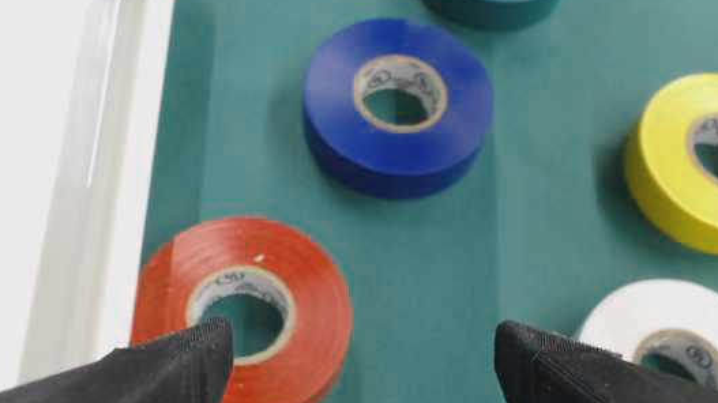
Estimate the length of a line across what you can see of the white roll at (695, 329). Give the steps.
Real span ≈ 3.0 cm
Endpoints: (683, 367), (709, 289)
Span in the image = √((709 - 683)² + (367 - 289)²) = 82 px
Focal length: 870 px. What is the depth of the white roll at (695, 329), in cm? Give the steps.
Distance from the camera = focal length · real span / span in the image = 870 · 3.0 / 82 = 31.8 cm
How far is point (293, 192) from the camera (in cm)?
33.4
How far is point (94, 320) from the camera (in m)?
0.260
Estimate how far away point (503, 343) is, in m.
0.162
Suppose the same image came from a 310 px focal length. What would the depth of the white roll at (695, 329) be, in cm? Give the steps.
Distance from the camera = focal length · real span / span in the image = 310 · 3.0 / 82 = 11.3 cm
